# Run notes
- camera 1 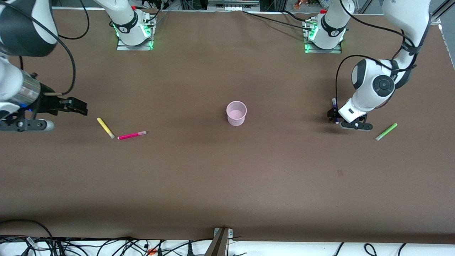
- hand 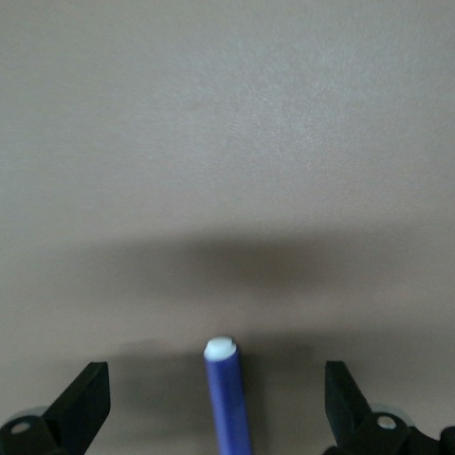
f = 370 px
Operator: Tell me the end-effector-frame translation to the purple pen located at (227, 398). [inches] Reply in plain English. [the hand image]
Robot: You'd move 0.2 inches right, 0.5 inches down and 0.1 inches back.
